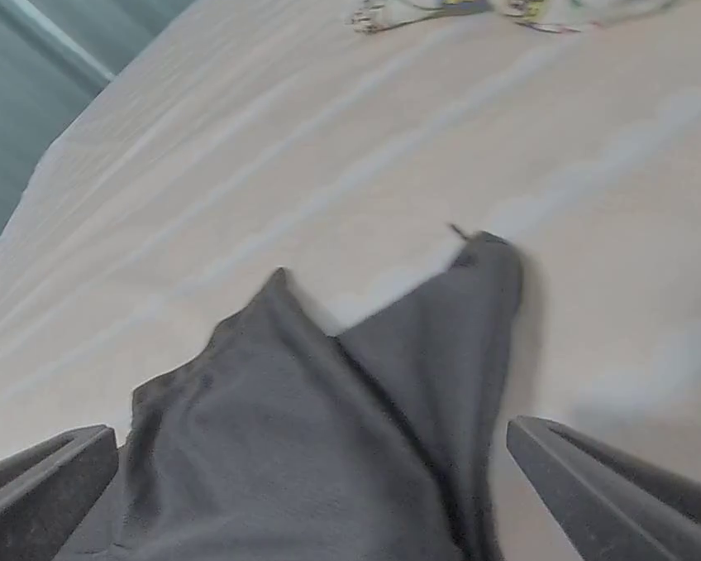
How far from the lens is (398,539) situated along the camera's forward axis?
12.7 cm

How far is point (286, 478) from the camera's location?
6.32 inches

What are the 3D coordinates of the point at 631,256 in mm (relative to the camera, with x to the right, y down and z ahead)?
(100, -6, 139)

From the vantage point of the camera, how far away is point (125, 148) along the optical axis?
1.829ft

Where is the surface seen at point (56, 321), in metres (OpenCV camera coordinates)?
(-0.312, 0.053, 0.400)

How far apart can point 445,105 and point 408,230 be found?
0.080 m

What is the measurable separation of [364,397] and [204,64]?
0.559 m

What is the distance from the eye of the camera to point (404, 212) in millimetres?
207

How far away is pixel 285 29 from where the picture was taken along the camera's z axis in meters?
0.415

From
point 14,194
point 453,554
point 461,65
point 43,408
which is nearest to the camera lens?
point 453,554

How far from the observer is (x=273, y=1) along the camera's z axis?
0.510 m

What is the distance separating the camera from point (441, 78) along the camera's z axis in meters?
0.235

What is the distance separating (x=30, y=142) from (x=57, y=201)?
1.185 metres

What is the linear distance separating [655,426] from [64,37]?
69.69 inches

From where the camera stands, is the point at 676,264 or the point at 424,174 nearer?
the point at 676,264

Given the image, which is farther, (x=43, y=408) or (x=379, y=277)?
(x=43, y=408)

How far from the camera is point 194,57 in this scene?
0.597 metres

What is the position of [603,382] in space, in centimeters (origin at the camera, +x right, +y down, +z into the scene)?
(8.1, 3.4, 13.0)

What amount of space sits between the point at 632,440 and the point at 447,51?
8.97 inches

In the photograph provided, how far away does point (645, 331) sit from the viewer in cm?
12.8

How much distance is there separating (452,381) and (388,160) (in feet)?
0.429

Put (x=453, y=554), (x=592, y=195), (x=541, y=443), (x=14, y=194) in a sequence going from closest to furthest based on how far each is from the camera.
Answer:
(x=541, y=443)
(x=453, y=554)
(x=592, y=195)
(x=14, y=194)

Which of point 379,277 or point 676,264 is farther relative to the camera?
point 379,277
